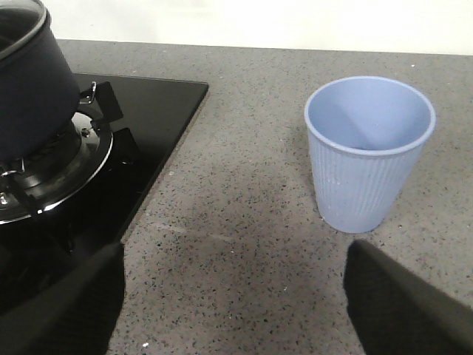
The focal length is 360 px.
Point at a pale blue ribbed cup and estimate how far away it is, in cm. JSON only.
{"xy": [370, 123], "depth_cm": 27.6}
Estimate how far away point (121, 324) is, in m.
0.27
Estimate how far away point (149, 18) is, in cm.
55.6
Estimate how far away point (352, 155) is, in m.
0.22
